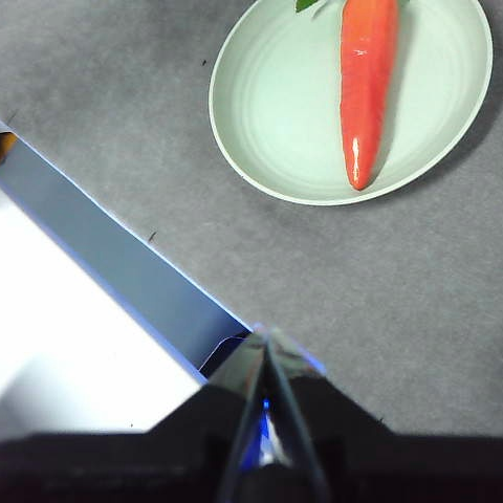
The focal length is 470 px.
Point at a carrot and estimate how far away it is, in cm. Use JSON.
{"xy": [369, 20], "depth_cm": 32.4}
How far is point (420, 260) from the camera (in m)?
0.309
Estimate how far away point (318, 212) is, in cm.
34.3
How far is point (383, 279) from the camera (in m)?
0.315
